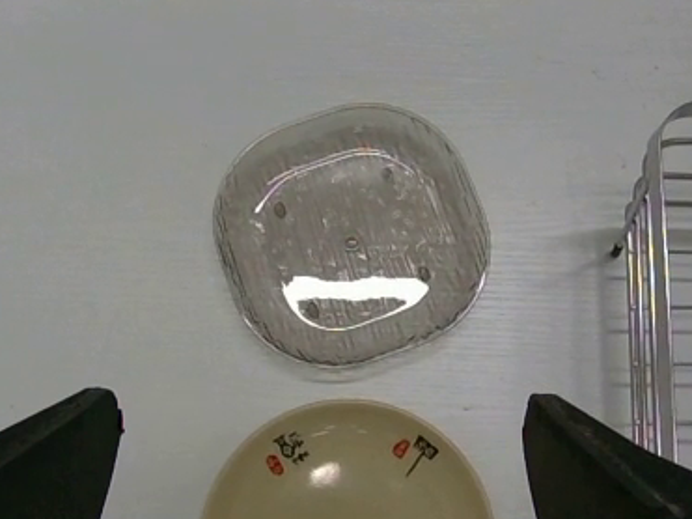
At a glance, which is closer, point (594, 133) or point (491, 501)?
point (491, 501)

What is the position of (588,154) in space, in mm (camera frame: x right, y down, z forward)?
(141, -61, 434)

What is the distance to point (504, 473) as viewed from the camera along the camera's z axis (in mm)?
382

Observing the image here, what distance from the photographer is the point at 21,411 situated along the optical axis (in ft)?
1.312

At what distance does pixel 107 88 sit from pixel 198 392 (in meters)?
0.196

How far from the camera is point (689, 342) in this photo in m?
0.400

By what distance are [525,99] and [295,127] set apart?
137 mm

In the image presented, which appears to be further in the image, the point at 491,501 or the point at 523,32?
the point at 523,32

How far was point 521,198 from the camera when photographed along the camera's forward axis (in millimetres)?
427

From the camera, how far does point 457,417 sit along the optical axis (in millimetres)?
392

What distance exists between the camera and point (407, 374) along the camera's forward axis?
39.9 centimetres

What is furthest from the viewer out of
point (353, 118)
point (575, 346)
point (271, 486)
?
point (353, 118)

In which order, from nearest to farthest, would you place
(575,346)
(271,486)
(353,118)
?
(271,486) → (575,346) → (353,118)

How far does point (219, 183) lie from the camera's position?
0.434 m

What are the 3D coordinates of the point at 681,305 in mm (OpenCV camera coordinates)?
(187, 26, 406)

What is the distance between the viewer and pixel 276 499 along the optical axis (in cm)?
37.6

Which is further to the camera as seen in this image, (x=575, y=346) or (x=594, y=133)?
(x=594, y=133)

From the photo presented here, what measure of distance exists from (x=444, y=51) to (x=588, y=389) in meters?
0.217

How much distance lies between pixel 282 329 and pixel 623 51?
0.265m

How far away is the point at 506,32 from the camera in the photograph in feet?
1.500

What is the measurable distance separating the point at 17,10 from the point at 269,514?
348mm

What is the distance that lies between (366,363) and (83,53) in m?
0.260

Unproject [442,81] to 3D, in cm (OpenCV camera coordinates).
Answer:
(5.8, -10.6, 44.9)
